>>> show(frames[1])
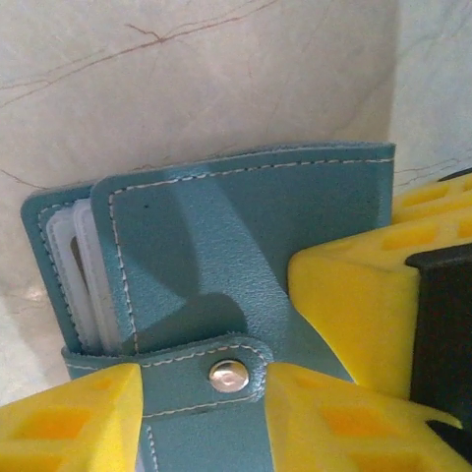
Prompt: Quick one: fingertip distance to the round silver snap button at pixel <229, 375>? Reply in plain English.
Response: The gap is 7 mm.

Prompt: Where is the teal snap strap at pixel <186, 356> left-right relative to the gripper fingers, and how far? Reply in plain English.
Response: It's 4 mm to the left.

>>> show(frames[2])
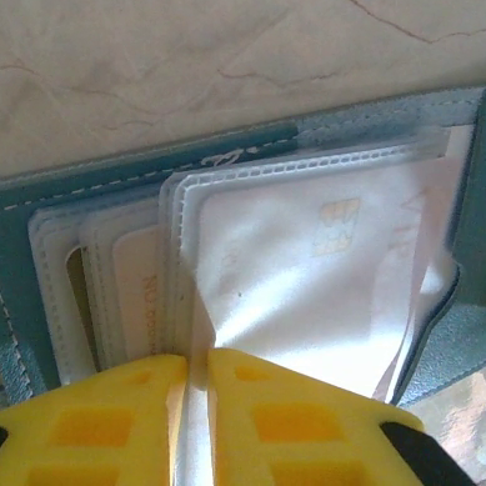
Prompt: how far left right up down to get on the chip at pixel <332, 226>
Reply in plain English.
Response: Shift 26 mm to the right and 27 mm up.

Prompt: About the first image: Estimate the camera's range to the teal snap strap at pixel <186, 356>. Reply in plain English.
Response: Depth: 91 mm.

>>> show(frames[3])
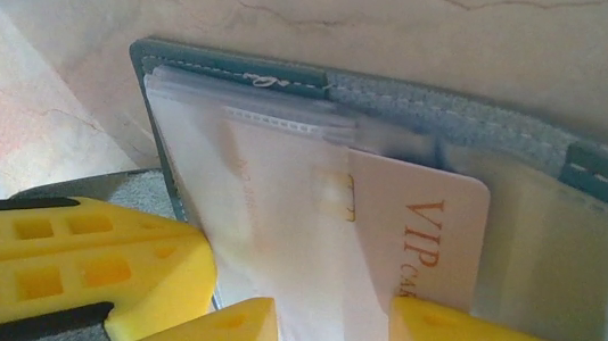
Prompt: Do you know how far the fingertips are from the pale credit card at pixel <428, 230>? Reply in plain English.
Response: Close to 31 mm.

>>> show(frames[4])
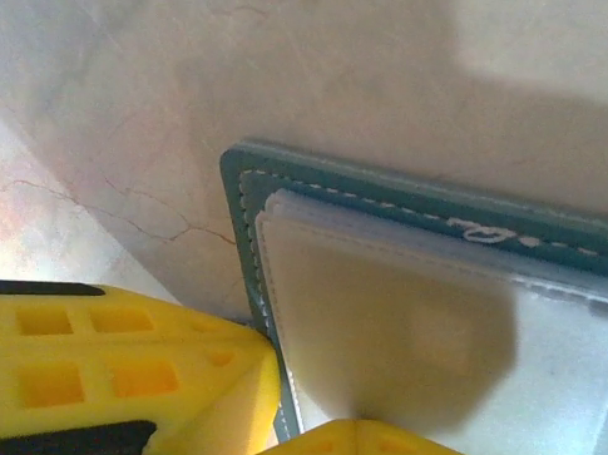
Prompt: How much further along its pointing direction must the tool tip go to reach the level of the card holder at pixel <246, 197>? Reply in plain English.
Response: 9 mm in the pointing direction.

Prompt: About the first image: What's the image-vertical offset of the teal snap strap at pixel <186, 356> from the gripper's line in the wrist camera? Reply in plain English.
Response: Looks like 7 mm up.

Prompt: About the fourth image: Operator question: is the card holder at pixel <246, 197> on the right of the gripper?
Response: no

